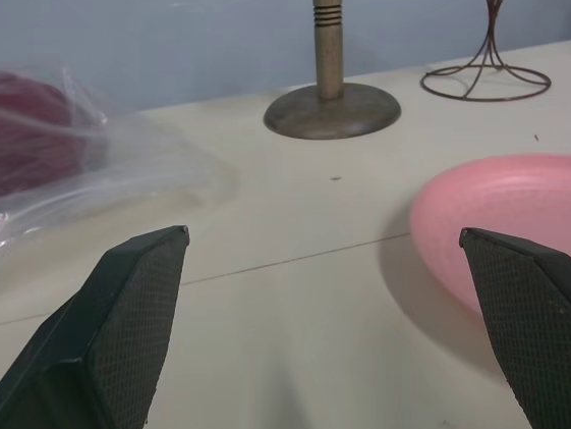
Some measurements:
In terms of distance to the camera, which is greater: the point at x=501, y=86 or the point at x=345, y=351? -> The point at x=501, y=86
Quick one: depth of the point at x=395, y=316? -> About 22.1 cm
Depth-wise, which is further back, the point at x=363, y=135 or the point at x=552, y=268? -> The point at x=363, y=135
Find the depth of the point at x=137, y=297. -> About 7.2 cm
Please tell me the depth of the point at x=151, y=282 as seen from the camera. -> About 7.8 cm
